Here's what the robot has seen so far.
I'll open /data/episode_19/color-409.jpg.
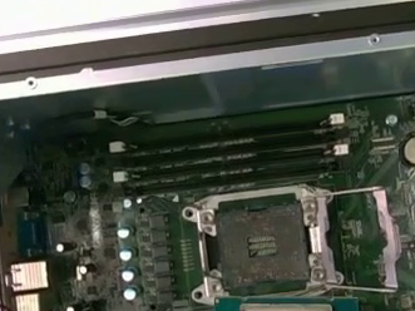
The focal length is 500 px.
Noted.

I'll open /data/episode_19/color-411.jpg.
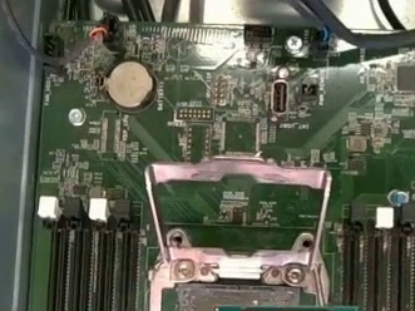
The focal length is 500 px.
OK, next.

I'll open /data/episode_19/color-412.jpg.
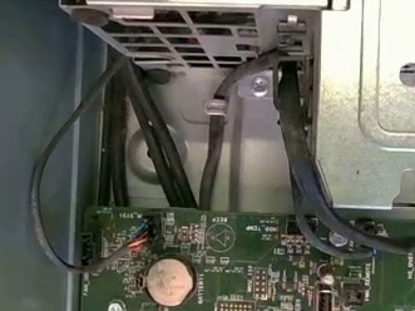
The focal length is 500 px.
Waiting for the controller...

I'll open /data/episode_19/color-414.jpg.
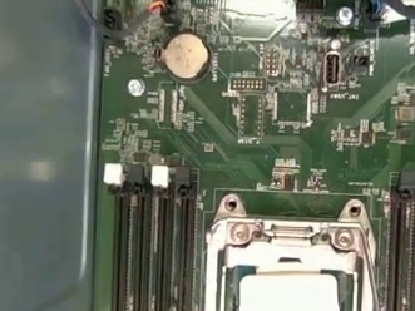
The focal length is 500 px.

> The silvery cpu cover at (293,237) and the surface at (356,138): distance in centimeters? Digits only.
5.3
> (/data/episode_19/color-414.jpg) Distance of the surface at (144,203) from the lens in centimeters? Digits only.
22.8
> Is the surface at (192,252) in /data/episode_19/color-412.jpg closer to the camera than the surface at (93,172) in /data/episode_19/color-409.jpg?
Yes.
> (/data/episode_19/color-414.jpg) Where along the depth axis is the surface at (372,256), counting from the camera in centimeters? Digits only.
21.4
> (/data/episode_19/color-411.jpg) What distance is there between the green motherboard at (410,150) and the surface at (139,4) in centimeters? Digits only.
14.2
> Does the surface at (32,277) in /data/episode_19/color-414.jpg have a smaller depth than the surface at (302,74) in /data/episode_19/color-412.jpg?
No.
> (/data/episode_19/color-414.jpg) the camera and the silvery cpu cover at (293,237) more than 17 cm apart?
Yes.
